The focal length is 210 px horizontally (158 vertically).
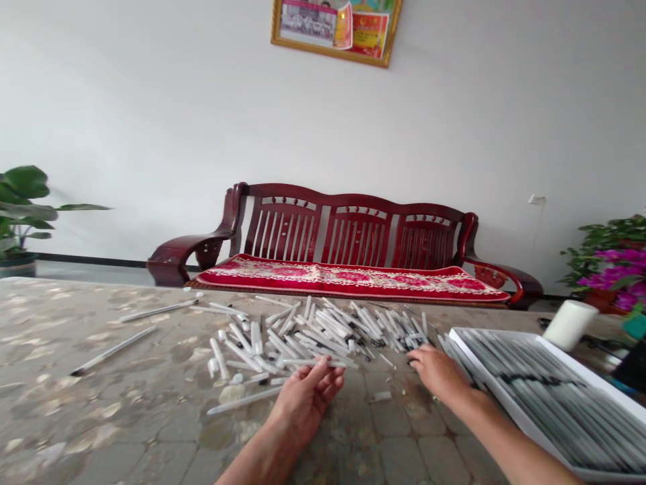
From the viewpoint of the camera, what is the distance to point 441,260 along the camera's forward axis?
1.485 m

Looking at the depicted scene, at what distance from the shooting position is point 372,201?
1.444 m

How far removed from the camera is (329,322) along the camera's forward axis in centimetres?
53.4

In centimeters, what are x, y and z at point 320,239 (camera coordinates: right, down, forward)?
(-0.5, -2.9, 145.7)

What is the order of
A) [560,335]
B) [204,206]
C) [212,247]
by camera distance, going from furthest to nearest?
[204,206]
[212,247]
[560,335]

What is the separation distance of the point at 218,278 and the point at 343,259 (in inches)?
30.02

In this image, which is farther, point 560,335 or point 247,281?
point 247,281

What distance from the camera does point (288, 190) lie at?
1.451 m

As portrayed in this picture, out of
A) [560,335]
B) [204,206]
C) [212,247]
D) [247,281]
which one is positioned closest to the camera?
[560,335]

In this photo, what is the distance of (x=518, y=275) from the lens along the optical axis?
1.016m

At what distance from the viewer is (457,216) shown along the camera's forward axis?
4.850 ft

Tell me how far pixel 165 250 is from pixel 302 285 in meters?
0.595

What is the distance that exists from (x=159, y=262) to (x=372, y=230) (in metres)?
1.143

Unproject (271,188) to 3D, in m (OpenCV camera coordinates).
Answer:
(-0.328, -0.479, 1.451)

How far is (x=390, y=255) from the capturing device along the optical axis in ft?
4.843

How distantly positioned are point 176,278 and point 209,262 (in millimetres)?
273

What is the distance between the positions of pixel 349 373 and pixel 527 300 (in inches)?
47.47

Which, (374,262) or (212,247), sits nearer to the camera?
(212,247)

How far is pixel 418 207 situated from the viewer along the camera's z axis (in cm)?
145.3

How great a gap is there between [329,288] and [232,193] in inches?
38.15

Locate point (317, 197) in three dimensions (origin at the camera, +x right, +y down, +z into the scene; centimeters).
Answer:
(-2.6, -40.1, 143.7)

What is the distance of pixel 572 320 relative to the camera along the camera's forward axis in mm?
477

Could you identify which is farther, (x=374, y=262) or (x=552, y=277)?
(x=552, y=277)
